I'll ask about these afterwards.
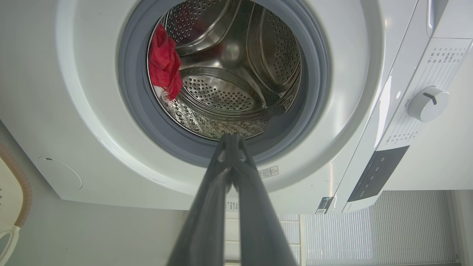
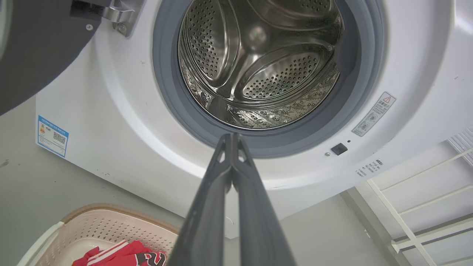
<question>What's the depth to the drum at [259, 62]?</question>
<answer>634 millimeters.</answer>
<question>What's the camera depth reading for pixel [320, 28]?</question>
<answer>556 millimeters.</answer>
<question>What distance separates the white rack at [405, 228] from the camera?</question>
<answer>1619 millimeters.</answer>
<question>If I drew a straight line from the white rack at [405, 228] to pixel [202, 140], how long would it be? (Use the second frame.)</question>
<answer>2255 millimeters.</answer>
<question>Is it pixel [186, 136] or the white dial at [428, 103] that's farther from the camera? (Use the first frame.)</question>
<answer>Pixel [186, 136].</answer>
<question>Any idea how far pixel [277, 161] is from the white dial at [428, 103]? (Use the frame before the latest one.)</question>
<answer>264 millimeters.</answer>
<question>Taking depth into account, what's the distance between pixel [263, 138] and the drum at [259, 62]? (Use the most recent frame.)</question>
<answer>344 millimeters.</answer>
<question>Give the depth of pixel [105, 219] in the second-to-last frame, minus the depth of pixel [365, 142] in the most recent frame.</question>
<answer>345 millimeters.</answer>
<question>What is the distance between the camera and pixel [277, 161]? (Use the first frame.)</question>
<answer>383 millimeters.</answer>
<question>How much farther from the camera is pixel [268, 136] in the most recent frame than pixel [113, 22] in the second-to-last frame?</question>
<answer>143 millimeters.</answer>
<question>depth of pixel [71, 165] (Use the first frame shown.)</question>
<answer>394 millimeters.</answer>
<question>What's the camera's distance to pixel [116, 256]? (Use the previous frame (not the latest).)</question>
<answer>723 millimeters.</answer>
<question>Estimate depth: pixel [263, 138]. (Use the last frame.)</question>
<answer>398 millimeters.</answer>
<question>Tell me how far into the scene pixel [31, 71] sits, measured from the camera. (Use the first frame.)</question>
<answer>280 millimeters.</answer>
